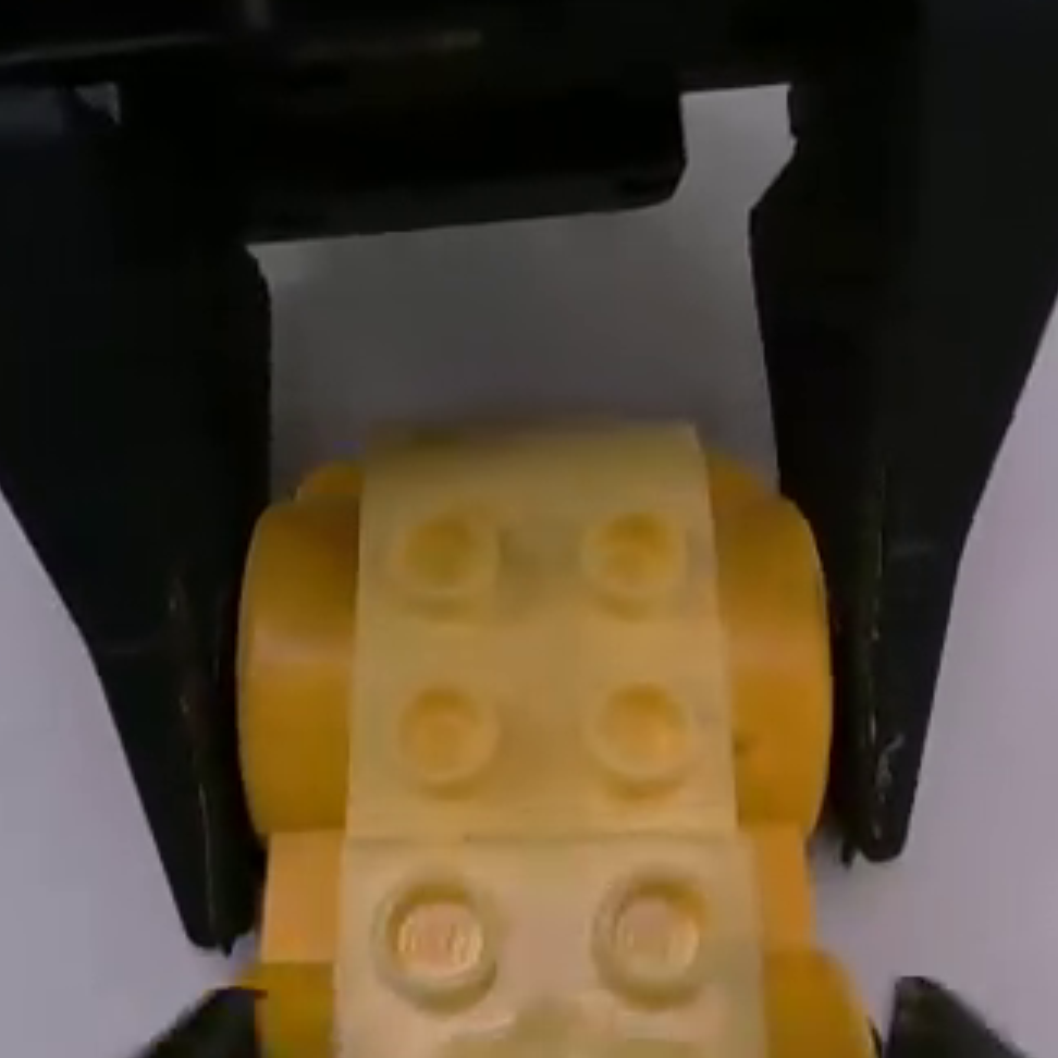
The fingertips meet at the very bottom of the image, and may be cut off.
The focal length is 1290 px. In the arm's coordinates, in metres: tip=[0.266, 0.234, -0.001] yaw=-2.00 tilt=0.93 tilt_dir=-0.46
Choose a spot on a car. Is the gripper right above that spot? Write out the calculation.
Car: at (543, 644)
Going straight down, the gripper lands at: (581, 1056)
Error right in the picture ~ -0.003 m
Error up in the picture ~ 0.033 m
Picture right, in the arm's axes = (cos(yaw), sin(yaw)) = (cos(-2.00), sin(-2.00)) = (-0.416, -0.909)
Picture up, in the arm's axes = (-sin(yaw), cos(yaw)) = (0.909, -0.416)
Move = error right * picture right + error up * picture up = -0.003 * (-0.416, -0.909) + 0.033 * (0.909, -0.416) = (0.031, -0.011) m
New position = tip + move = (0.266, 0.234) + (0.031, -0.011) = (0.297, 0.223) m
Length of the move = sqrt(0.031**2 + (-0.011)**2) = 0.033 m
Lined up (within 0.02 m)? 0.033 >= 0.02, so no
